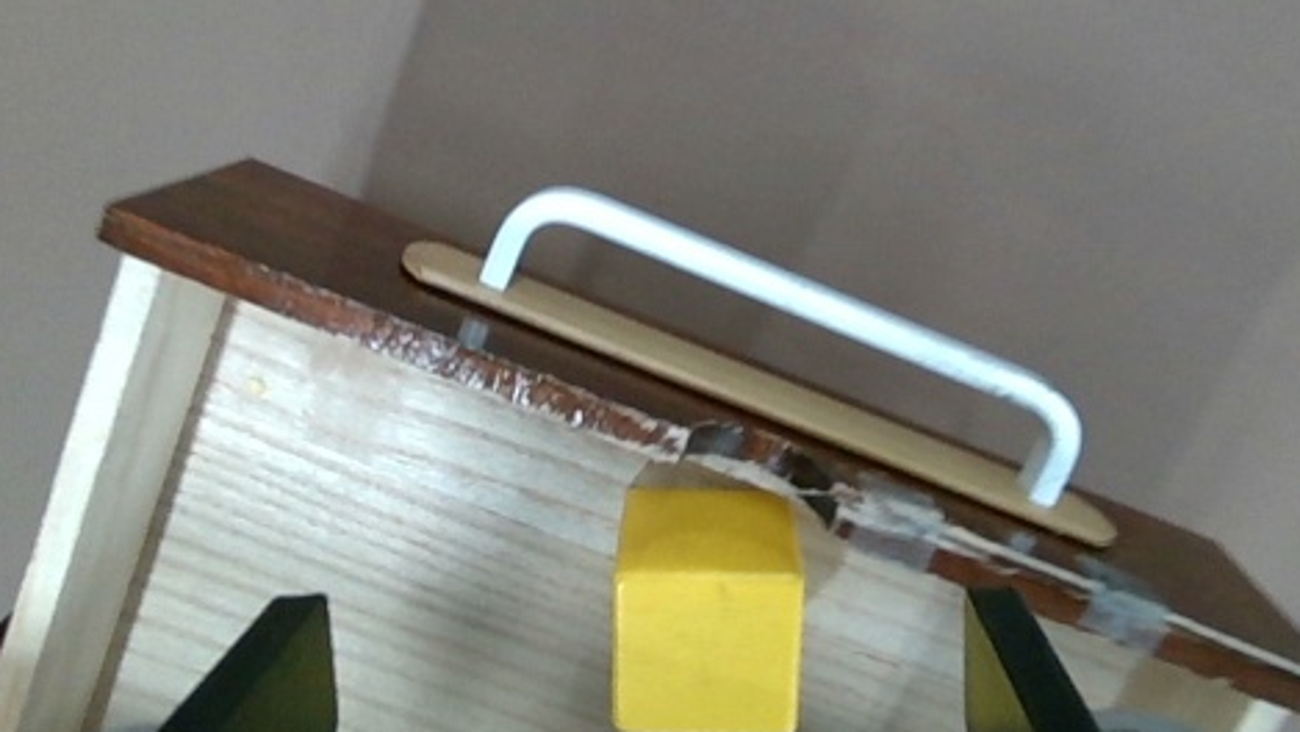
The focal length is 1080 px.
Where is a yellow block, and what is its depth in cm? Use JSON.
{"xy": [705, 658], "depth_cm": 27.7}
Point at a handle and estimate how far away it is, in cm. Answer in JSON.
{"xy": [583, 209], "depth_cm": 27.1}
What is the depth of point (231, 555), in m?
0.324
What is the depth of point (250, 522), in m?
0.322
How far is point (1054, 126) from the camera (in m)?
0.414
